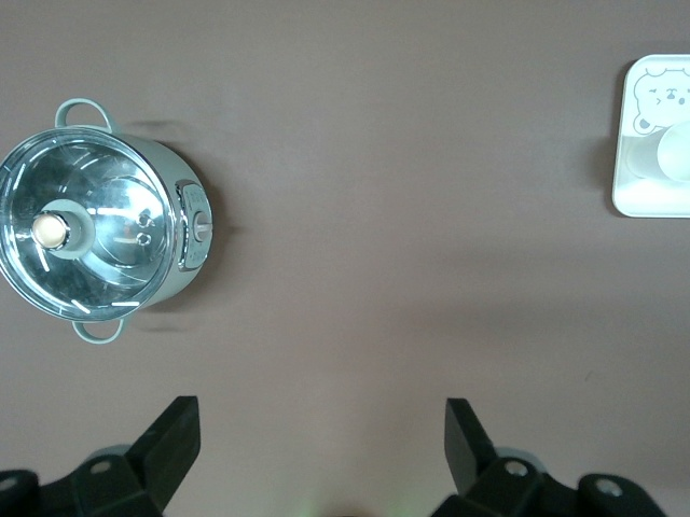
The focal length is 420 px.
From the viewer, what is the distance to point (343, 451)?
69.1 cm

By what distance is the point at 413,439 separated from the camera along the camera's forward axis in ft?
2.234

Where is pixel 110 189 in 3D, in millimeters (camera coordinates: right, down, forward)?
(-333, -104, 580)

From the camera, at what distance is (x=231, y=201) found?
63.6cm

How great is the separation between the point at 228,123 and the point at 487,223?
0.414m

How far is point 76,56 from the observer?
61.3 centimetres

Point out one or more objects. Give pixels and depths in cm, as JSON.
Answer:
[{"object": "cup", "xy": [673, 158], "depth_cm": 50.3}]

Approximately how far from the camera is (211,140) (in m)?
0.623

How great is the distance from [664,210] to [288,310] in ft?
1.875

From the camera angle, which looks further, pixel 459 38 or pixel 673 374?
pixel 673 374

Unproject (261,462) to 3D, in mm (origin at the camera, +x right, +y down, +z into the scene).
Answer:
(-147, 337, 701)

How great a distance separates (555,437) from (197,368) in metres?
0.591

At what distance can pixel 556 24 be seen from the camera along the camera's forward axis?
0.576 metres

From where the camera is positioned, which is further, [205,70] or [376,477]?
[376,477]

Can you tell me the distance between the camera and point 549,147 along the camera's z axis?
602 mm

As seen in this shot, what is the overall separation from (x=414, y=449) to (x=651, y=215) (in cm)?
50.6

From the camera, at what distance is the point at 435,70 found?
0.593m

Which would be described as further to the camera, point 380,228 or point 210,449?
point 210,449
